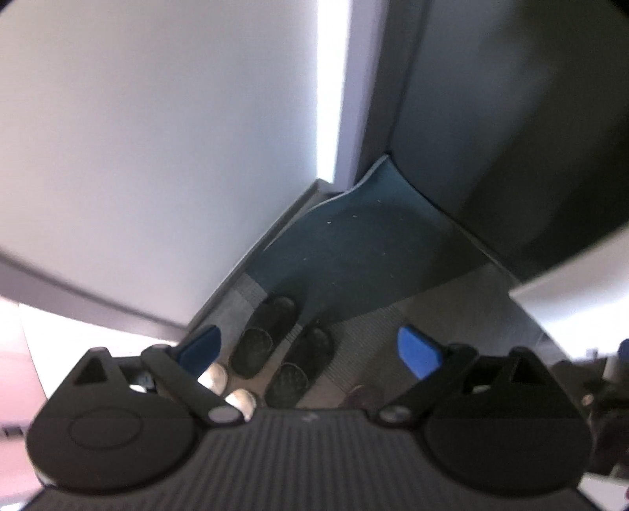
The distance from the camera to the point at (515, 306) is 33.0 inches.
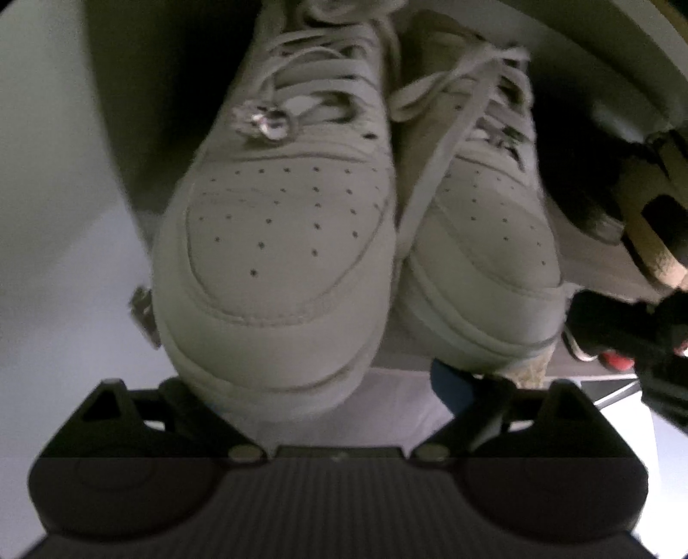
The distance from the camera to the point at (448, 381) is 4.8 inches.
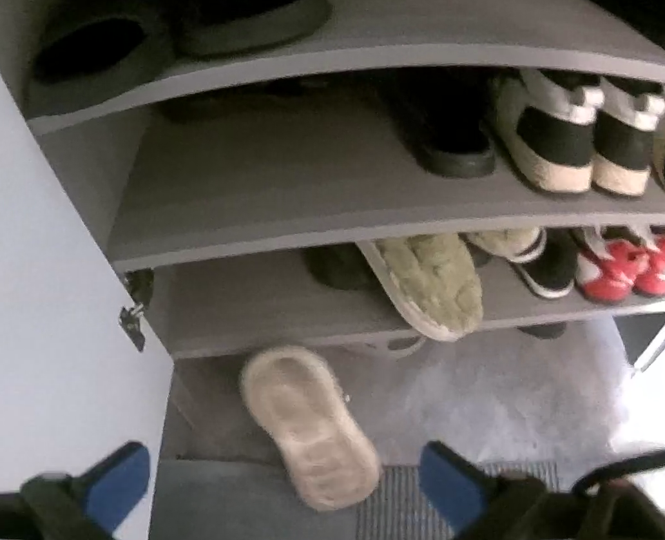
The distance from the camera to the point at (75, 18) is 11.6 inches.
